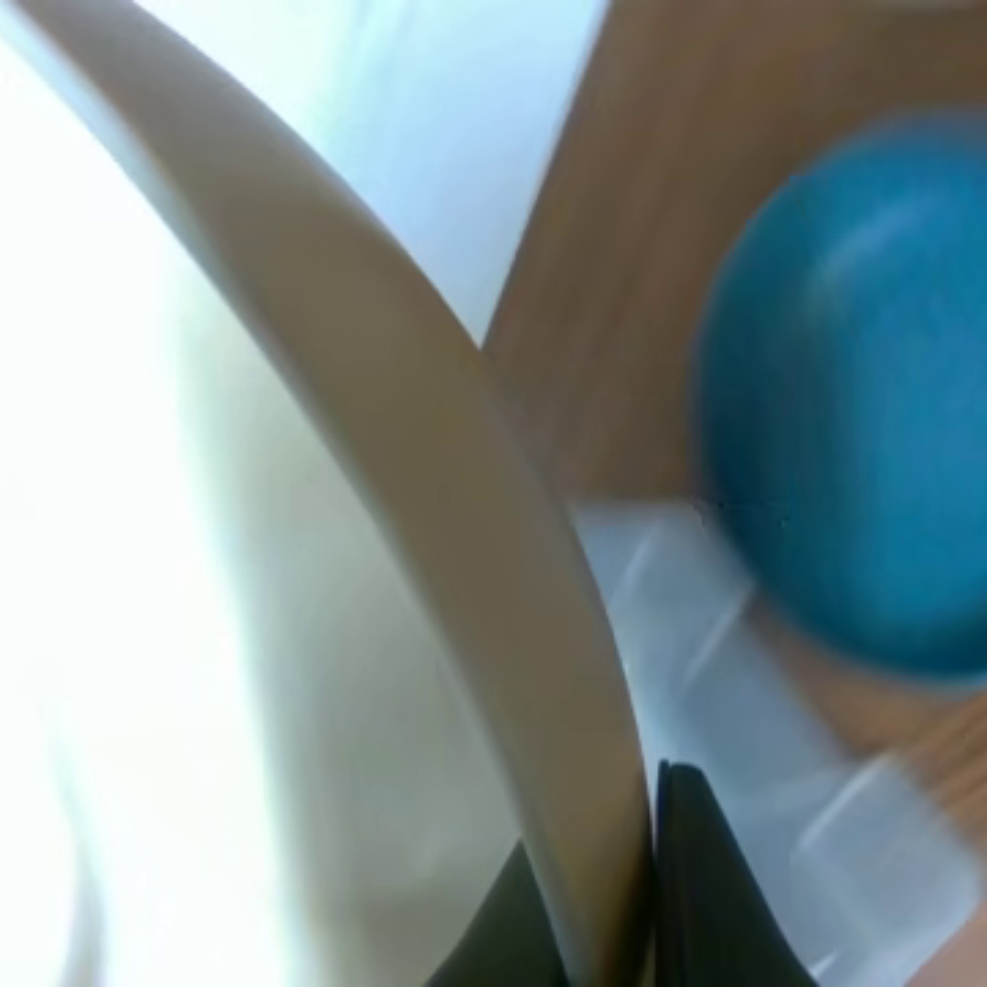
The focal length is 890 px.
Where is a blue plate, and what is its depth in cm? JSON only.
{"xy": [958, 368], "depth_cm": 34.9}
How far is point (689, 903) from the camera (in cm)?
6.6
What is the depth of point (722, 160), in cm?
43.7
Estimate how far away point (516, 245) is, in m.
0.593
